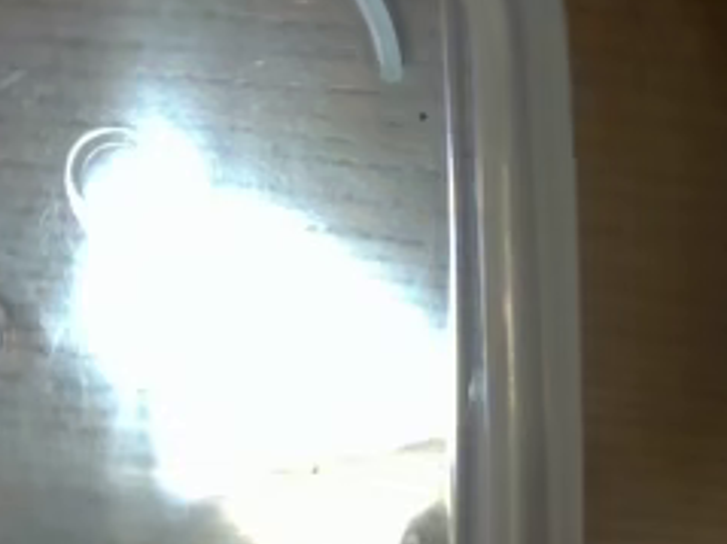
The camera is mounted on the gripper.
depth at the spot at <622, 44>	5.8 inches.
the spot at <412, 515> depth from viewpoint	7.3 inches.
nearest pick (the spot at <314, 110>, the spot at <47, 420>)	The spot at <314, 110>.
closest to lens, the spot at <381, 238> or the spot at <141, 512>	The spot at <381, 238>.
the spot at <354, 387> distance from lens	6.9 inches.
